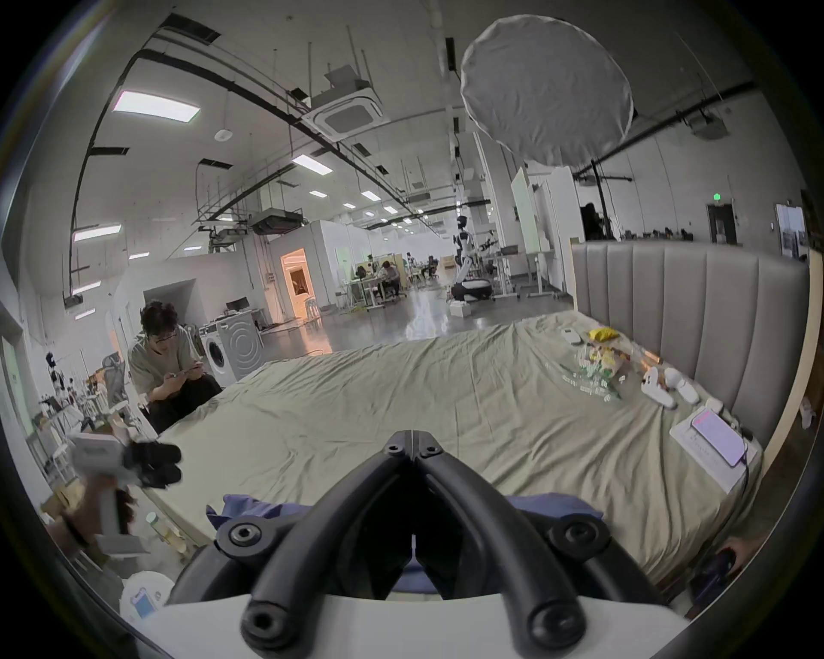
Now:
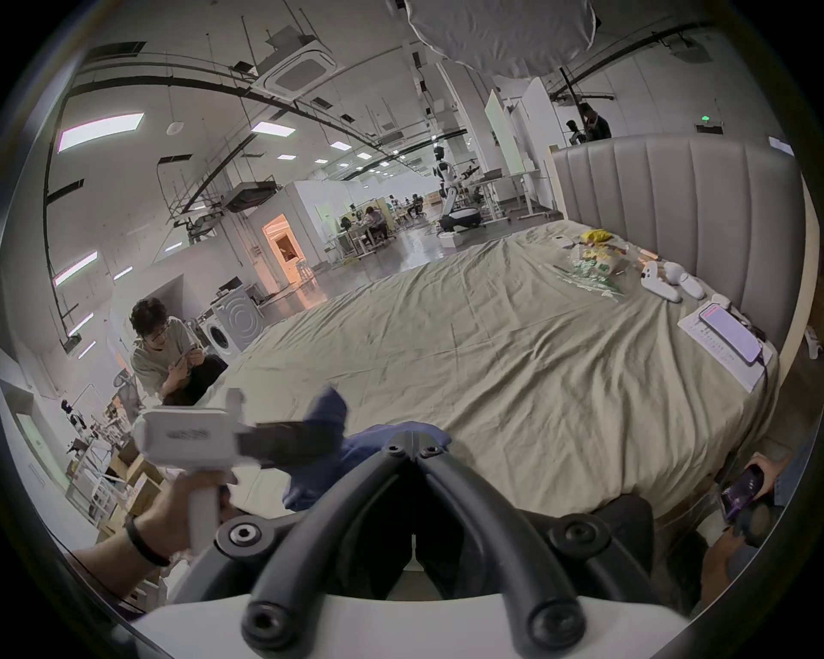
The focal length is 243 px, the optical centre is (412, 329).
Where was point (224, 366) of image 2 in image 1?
[218, 389]
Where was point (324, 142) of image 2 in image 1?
[356, 188]
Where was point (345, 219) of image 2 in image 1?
[361, 268]
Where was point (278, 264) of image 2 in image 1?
[288, 295]
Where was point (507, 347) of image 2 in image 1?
[507, 444]
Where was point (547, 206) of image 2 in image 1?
[557, 287]
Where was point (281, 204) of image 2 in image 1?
[303, 239]
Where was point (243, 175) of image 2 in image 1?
[275, 201]
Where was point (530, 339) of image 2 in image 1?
[530, 439]
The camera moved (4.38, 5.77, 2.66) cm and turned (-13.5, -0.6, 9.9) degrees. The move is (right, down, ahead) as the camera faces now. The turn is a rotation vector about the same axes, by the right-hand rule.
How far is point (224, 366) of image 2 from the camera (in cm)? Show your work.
Match in image 1: (218, 389)
Lens distortion: too large to triangulate
Depth ~ 119.3 cm
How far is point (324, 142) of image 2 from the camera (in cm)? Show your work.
Match in image 1: (356, 188)
Lens distortion: too large to triangulate
Depth ~ 606.9 cm
